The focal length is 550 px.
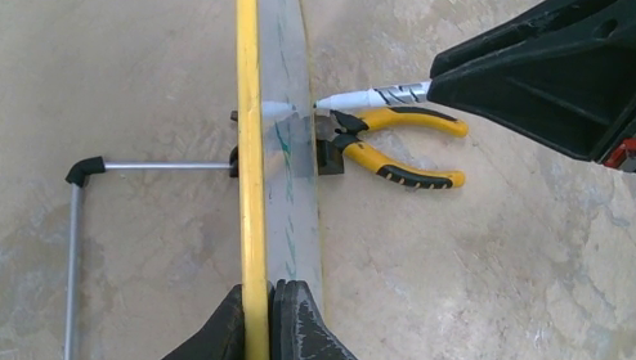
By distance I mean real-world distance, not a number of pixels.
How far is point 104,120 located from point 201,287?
12.6cm

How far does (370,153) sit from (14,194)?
0.23 meters

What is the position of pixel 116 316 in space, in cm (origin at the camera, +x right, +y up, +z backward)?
(-11.9, -8.1, -31.8)

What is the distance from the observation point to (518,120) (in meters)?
0.26

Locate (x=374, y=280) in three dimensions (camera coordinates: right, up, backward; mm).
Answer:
(36, -65, -356)

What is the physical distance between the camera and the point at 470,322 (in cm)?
36.0

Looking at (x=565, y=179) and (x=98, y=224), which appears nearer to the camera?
(x=98, y=224)

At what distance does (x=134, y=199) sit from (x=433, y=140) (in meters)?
0.21

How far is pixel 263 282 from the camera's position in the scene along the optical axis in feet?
0.40

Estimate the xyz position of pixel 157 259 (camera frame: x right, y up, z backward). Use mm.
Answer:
(-98, -48, -334)

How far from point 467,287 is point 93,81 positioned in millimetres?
283

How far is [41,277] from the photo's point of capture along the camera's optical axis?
0.32m

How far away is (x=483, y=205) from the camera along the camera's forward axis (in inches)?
15.34

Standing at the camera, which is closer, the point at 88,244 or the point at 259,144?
the point at 259,144

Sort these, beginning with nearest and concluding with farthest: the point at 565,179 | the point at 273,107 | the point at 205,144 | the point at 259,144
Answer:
the point at 259,144, the point at 273,107, the point at 205,144, the point at 565,179

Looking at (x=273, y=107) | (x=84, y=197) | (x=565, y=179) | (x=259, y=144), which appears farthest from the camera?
(x=565, y=179)

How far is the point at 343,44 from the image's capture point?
41.0 centimetres

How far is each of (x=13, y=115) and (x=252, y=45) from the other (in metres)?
0.27

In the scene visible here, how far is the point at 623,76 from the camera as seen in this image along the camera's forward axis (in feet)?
0.74

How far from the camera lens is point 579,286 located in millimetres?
384

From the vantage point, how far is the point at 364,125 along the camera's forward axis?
0.38 m

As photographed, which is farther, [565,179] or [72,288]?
[565,179]

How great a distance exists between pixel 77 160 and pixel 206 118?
3.38 inches
